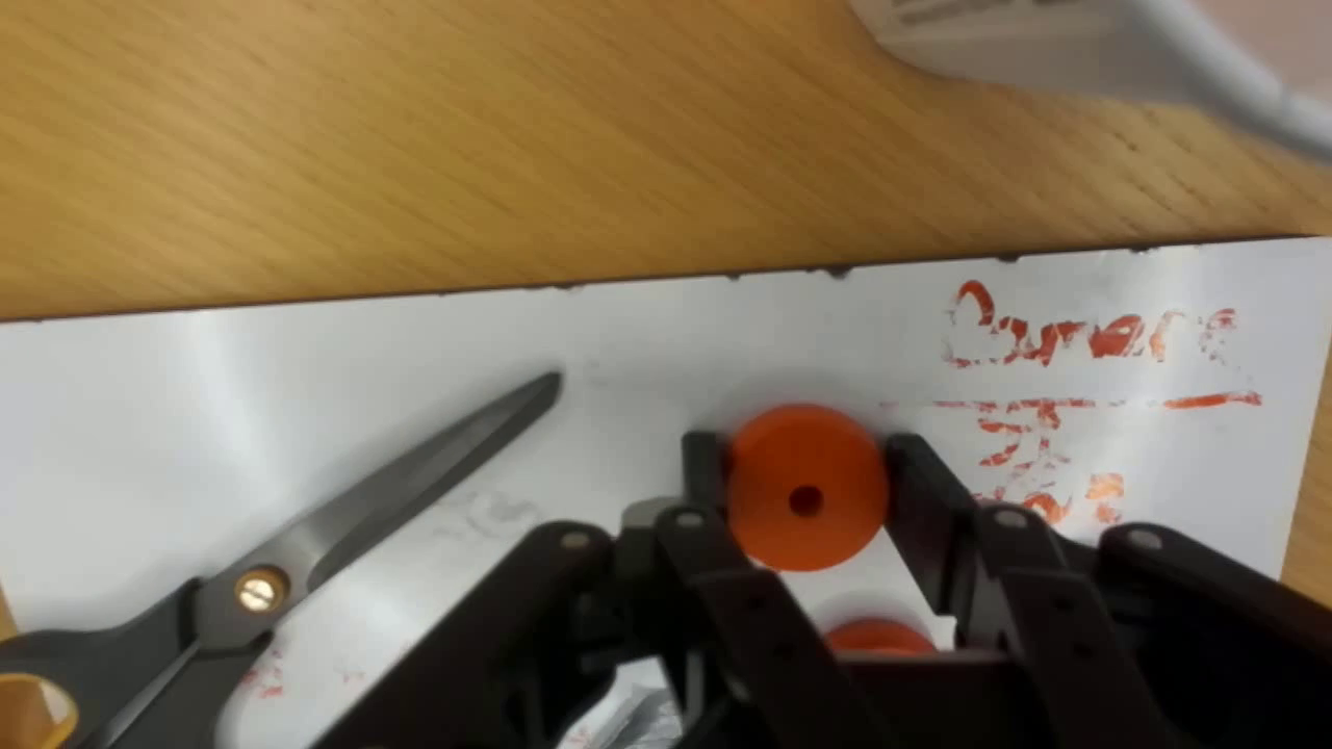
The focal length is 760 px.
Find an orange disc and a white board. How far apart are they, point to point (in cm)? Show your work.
Orange disc: at (807, 482), depth ≈ 16.2 cm
White board: at (196, 419), depth ≈ 16.7 cm
Gap across the image ≈ 13.3 cm
Depth gap = 16.7 - 16.2 = 0.5 cm
Straight-line distance = sqrt(gap across the image^2 + depth gap^2) = sqrt(13.3^2 + 0.5^2) = 13.3 cm
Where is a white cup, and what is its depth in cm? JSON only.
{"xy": [1232, 55], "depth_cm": 5.1}
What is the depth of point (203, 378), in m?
0.164
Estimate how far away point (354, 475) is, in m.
0.170
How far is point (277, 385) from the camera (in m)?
0.165
